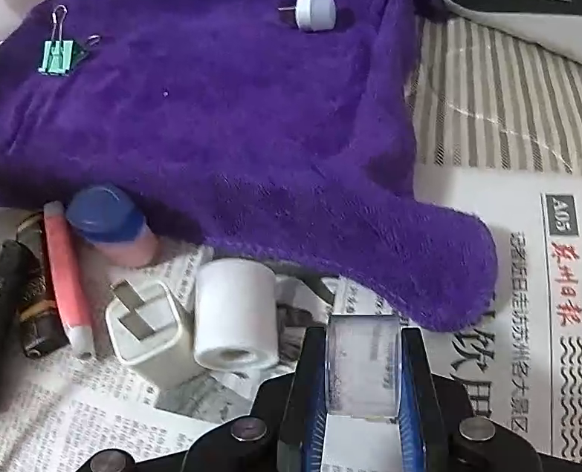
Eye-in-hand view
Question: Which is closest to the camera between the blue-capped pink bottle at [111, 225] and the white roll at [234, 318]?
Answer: the white roll

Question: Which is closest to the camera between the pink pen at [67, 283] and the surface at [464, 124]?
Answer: the pink pen at [67, 283]

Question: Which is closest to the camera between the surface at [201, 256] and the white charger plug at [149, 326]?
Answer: the white charger plug at [149, 326]

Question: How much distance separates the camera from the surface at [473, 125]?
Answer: It's roughly 20.9 cm from the lens.

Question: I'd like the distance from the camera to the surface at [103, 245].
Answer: Roughly 17.9 cm.

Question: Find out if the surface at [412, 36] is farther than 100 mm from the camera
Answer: Yes

